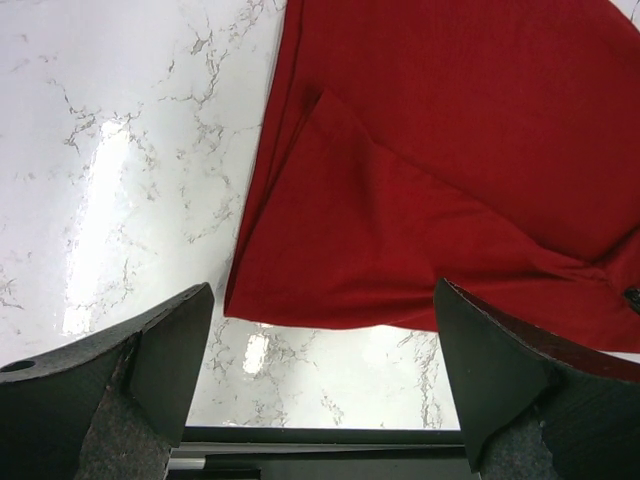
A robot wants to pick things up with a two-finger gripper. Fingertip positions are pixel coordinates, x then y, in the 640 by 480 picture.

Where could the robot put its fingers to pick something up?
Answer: [[520, 272], [540, 233]]

